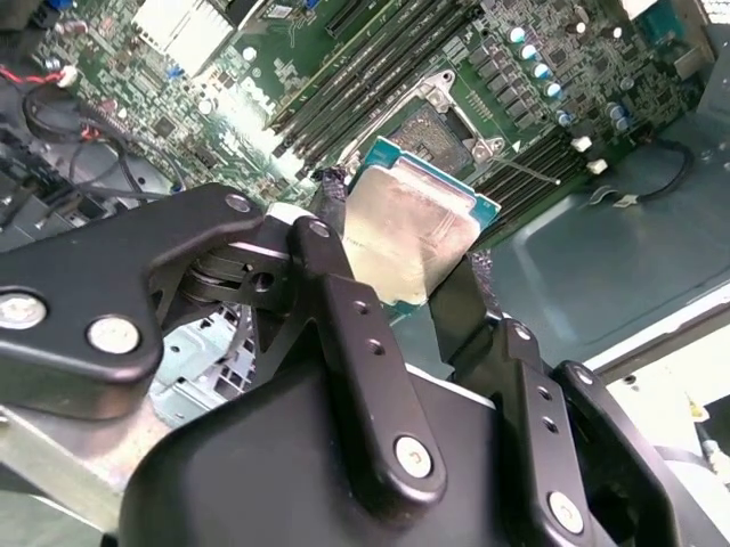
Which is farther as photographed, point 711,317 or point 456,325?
point 711,317

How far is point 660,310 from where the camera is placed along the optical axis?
20.5cm

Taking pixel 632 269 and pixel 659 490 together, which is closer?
pixel 659 490

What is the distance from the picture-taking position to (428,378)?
3.53 inches

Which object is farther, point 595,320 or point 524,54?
point 524,54

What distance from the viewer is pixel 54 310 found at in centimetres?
5.8

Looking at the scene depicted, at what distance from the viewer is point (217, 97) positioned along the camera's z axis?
11.59 inches

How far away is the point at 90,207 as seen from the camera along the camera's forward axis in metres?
0.281

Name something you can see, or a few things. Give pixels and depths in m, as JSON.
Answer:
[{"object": "cpu", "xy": [415, 235], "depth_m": 0.142}]

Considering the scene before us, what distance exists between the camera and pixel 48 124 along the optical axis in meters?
0.297

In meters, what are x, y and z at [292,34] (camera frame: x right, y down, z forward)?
(-0.043, -0.144, 0.274)

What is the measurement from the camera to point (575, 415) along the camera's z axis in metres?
0.105

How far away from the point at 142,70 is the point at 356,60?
0.453 ft

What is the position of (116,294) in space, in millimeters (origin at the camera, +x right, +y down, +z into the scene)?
(-36, 3, 66)

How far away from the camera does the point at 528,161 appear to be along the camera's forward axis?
1.000ft

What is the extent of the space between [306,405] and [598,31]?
0.295 metres

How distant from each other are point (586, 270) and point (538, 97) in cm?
11.4

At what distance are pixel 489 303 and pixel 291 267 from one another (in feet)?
0.198
